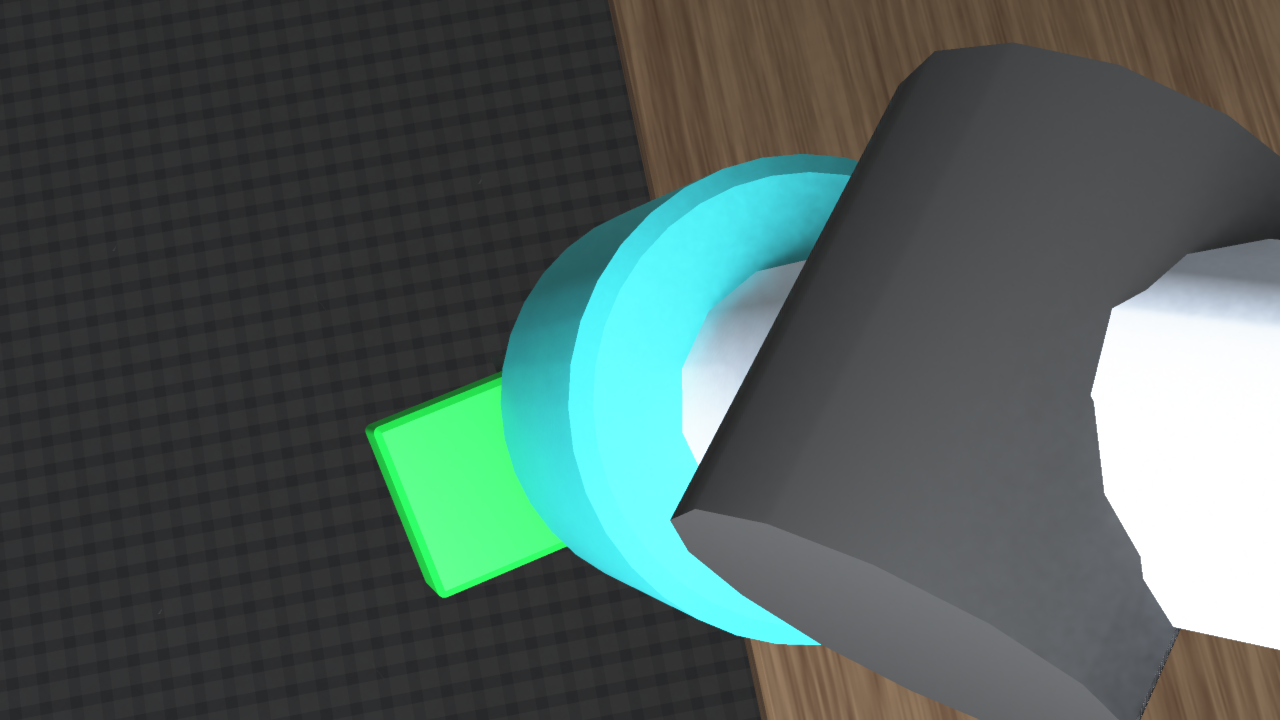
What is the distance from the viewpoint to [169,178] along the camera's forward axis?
1.479 metres

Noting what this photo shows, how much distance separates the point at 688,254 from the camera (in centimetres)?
27.6

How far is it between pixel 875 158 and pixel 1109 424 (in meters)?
0.042

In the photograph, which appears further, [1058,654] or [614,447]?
[614,447]

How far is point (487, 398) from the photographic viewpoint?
1.138 ft

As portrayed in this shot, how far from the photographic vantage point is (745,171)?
28.0 centimetres

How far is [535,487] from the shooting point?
1.073ft

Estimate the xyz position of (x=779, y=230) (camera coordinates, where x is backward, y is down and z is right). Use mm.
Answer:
(-279, -19, 20)

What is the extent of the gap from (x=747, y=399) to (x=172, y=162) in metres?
1.342

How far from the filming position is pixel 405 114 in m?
1.494

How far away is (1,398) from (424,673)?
0.379m

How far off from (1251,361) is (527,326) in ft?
0.551

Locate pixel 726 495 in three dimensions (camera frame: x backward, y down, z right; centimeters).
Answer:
(-19.3, 1.4, 0.9)

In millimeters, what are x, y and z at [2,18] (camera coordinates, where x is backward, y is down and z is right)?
(-1518, -269, -502)

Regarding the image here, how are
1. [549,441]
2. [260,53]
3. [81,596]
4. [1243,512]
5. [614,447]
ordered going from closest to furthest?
[1243,512], [614,447], [549,441], [81,596], [260,53]

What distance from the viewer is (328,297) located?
4.760 ft

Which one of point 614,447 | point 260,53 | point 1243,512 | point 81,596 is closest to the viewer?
point 1243,512

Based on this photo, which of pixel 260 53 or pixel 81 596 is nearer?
pixel 81 596

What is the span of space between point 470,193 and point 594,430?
1216mm

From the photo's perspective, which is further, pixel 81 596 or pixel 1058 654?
pixel 81 596

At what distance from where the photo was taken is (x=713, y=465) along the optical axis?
0.655ft

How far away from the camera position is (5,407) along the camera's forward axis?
1.427m

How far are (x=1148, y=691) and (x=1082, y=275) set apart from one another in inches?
1.66
